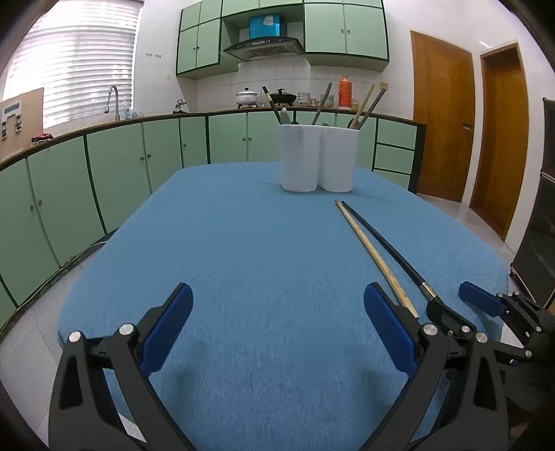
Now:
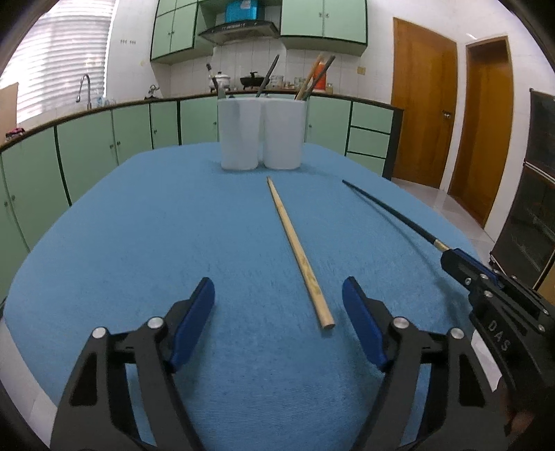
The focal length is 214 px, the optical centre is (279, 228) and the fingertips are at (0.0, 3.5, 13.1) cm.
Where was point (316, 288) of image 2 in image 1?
[405, 293]
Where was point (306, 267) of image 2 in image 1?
[392, 278]
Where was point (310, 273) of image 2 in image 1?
[397, 283]
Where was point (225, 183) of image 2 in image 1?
[287, 204]
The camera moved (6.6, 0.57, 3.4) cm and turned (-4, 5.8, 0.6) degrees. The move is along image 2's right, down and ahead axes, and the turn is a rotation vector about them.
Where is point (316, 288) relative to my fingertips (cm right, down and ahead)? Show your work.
In image 1: (405, 293)
Lens distortion: too large to triangulate
Depth ≈ 13.2 cm
Right of the camera ≈ 2.4 cm
Down from the camera ≈ 3.8 cm
From the fingertips = (right, down, depth) − fingertips = (2.4, 3.8, 13.2) − (0.0, 3.5, 13.1) = (2.4, 0.3, 0.1) cm
Between the fingers? maybe
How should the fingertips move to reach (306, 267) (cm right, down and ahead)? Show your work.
In image 1: (392, 278)
Lens distortion: too large to triangulate
Depth ≈ 14.9 cm
Right of the camera = (x − centre x) × depth ÷ focal length = (306 − 279) × 14.9 ÷ 214 = 1.9 cm
Down from the camera = (y − centre y) × depth ÷ focal length = (267 − 228) × 14.9 ÷ 214 = 2.7 cm
From the fingertips = (right, down, depth) − fingertips = (1.9, 2.7, 14.9) − (0.0, 3.5, 13.1) = (1.9, -0.8, 1.8) cm
Between the fingers? no
